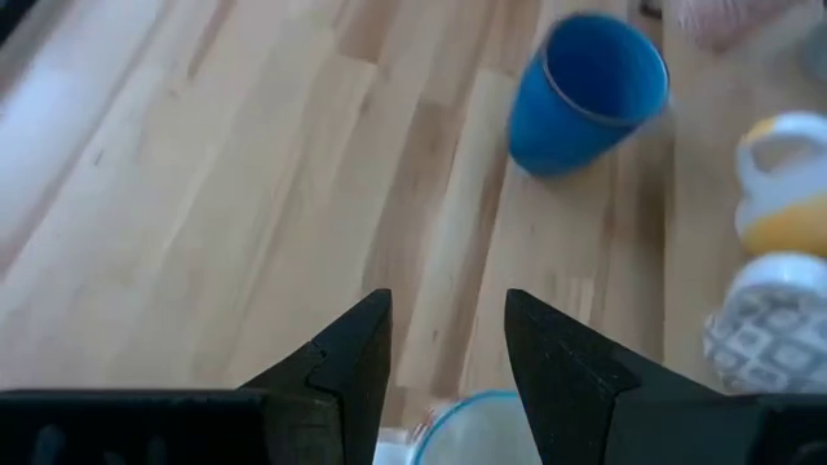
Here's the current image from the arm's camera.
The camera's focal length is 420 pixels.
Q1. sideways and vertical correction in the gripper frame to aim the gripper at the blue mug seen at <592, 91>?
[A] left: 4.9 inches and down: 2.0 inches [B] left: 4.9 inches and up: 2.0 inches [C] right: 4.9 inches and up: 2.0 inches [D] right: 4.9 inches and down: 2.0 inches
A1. [C]

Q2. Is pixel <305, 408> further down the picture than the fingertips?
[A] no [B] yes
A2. [B]

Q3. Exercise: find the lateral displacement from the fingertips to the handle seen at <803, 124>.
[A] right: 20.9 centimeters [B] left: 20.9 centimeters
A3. [A]

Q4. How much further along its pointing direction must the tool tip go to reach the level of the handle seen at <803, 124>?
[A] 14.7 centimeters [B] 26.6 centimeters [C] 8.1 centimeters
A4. [A]

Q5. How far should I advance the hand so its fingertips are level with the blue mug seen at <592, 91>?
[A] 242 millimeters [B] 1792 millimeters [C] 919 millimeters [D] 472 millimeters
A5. [A]

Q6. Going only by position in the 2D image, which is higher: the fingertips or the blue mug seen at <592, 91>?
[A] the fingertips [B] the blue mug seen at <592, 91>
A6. [B]

